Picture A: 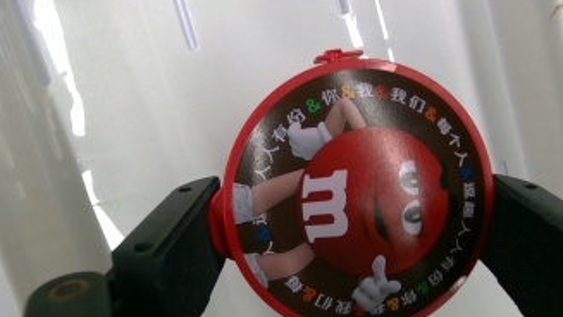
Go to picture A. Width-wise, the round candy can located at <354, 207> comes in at 57 mm.
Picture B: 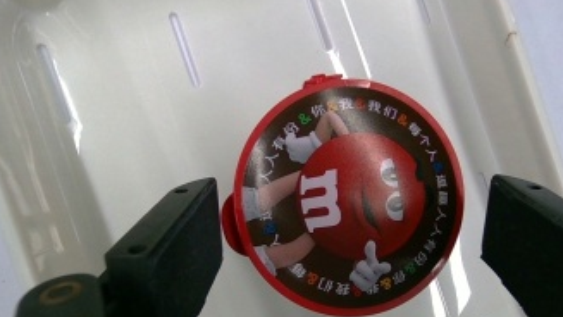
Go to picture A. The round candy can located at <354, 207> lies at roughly 78 mm from the camera.
